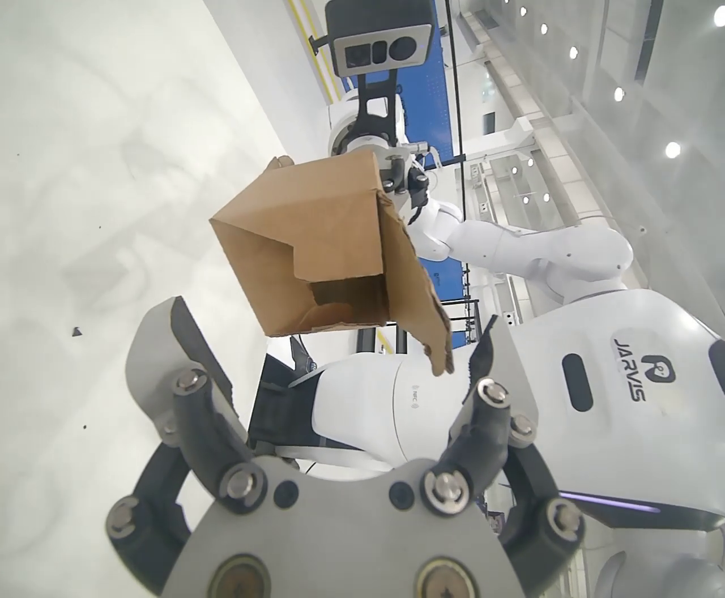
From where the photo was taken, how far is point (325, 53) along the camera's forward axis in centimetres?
235.8

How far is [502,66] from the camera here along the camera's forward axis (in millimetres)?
5019

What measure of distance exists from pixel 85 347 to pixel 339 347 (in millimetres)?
2044

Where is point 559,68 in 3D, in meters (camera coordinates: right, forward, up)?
(3.719, 4.295, 4.109)

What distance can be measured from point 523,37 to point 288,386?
771.5cm

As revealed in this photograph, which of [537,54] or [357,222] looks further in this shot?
[537,54]

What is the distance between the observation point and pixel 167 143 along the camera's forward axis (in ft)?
1.068

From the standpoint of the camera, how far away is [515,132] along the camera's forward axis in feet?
15.930

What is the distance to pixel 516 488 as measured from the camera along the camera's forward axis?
6.9cm

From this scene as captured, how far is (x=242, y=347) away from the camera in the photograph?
423mm

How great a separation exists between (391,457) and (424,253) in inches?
14.76

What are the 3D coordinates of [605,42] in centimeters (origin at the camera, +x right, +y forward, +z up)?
(374.1, 334.1, 378.5)

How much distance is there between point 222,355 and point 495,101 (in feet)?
22.978

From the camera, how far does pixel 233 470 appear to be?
5.9 cm

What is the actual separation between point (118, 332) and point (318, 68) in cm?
301.5

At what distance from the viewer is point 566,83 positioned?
425.3 cm

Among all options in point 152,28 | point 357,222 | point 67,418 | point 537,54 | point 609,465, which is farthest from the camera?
point 537,54

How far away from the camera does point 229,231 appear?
0.134 metres

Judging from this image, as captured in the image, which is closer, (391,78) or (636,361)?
(391,78)

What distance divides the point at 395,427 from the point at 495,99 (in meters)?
6.945

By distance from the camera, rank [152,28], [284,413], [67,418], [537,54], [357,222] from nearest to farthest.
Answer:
1. [357,222]
2. [67,418]
3. [152,28]
4. [284,413]
5. [537,54]

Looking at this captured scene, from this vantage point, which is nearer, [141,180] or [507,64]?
[141,180]

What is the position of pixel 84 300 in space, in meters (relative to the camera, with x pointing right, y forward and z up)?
(-0.237, 0.233, 0.004)
